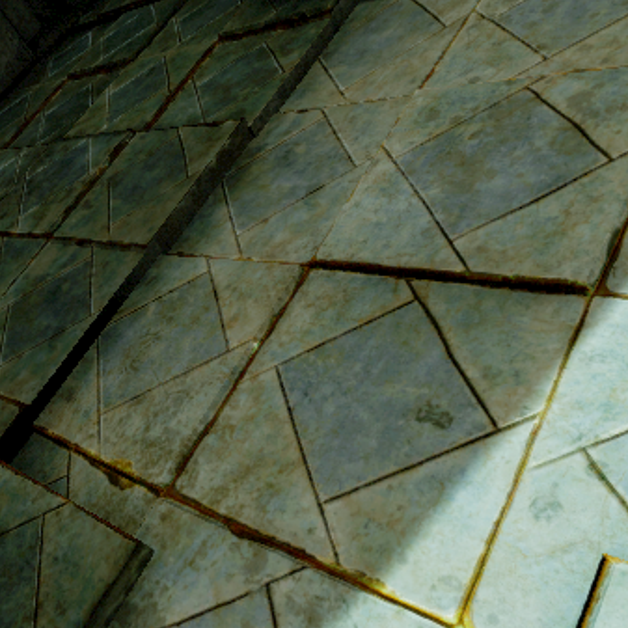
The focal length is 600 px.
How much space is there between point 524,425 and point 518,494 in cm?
18

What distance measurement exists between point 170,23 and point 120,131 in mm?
1361

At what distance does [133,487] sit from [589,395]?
1256 mm

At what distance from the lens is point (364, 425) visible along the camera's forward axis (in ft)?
5.11

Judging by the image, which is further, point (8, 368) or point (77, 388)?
point (8, 368)

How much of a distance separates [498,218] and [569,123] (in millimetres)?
408

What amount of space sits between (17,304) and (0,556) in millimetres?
1338

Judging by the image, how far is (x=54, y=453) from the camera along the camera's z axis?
6.45 ft

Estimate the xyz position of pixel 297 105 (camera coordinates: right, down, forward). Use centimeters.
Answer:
(-9, -92, 293)

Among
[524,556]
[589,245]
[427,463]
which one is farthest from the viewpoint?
[589,245]

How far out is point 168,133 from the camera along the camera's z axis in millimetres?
3094

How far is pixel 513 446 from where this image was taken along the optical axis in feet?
4.47

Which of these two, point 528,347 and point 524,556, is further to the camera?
point 528,347

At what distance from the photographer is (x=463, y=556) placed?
1221 mm

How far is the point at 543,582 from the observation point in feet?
3.73

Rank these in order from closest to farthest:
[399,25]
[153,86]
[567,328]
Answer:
[567,328] → [399,25] → [153,86]

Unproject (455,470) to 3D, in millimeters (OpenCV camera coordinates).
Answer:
(324, 371, 1371)

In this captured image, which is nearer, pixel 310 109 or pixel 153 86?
pixel 310 109

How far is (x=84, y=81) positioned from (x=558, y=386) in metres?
4.15

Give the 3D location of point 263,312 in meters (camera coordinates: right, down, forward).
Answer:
(-0.17, 0.01, 1.98)

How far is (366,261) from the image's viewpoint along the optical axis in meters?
1.95

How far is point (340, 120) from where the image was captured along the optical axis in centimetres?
264

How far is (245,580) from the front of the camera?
133 cm
